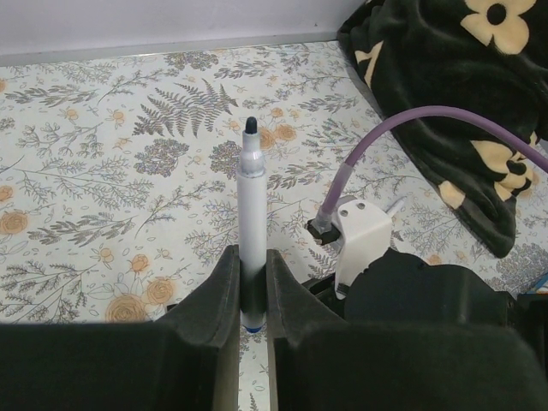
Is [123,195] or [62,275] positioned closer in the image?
[62,275]

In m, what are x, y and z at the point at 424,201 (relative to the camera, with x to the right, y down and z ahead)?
(0.217, -0.006, 0.538)

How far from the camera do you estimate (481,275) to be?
1.649ft

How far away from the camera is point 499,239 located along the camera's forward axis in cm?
52.0

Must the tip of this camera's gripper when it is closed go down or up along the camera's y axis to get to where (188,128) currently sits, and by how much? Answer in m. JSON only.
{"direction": "up", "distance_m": 0.126}

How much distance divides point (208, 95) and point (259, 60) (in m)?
0.119

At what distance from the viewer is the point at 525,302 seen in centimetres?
22.1

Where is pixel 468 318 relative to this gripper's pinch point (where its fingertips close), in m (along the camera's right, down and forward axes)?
(0.097, 0.032, 0.022)

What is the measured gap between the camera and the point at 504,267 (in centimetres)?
51.8

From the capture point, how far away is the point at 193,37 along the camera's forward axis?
587mm

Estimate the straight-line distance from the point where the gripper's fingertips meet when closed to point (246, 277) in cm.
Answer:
2.6

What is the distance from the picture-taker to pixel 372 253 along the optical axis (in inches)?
11.80

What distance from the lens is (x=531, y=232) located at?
56.0cm

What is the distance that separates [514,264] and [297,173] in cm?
33.2

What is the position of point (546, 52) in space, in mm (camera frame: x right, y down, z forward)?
(348, -195, 478)

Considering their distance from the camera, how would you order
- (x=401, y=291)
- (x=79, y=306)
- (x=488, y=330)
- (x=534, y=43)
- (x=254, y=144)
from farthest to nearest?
(x=534, y=43)
(x=79, y=306)
(x=401, y=291)
(x=254, y=144)
(x=488, y=330)

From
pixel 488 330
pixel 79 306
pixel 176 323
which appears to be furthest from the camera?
pixel 79 306

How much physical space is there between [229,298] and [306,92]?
0.538m

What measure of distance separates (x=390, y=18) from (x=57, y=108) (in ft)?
1.639

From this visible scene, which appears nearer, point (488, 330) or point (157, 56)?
point (488, 330)

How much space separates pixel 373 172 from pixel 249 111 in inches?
7.96

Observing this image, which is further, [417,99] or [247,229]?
[417,99]

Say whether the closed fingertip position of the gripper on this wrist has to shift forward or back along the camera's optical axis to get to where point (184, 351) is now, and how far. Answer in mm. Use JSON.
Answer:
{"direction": "back", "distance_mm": 107}

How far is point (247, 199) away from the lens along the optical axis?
0.361ft

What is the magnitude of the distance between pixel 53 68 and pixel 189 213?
288 millimetres

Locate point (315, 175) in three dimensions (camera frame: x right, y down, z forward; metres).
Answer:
(0.057, -0.041, 0.514)

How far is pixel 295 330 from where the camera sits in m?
0.071
